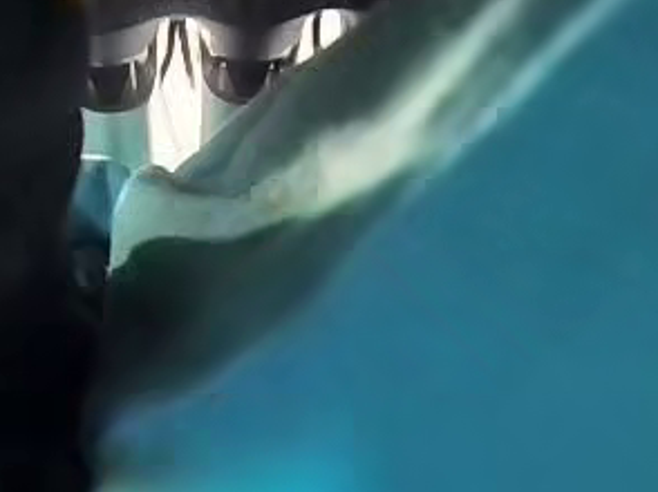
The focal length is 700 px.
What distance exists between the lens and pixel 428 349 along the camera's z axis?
7.3cm

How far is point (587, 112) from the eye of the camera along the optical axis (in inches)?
3.01

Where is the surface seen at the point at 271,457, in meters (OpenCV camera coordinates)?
(-0.006, 0.022, 0.072)

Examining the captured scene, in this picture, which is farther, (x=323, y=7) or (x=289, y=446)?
(x=323, y=7)

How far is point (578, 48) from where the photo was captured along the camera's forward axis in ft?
0.259

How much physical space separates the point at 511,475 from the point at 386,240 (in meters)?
0.027

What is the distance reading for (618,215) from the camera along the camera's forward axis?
73mm

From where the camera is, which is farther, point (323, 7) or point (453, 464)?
point (323, 7)

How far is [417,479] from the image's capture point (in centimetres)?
6.8

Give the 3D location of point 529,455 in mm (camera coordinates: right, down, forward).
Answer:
(18, 19, 67)

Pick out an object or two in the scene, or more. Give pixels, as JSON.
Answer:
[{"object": "teal cloth", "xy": [569, 383]}]

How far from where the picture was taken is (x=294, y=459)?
0.072 meters

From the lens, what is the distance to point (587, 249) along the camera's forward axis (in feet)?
0.239

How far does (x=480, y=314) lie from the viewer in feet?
0.240

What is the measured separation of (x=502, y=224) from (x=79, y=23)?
50mm

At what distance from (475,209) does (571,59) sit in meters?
0.016

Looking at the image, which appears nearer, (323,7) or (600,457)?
(600,457)
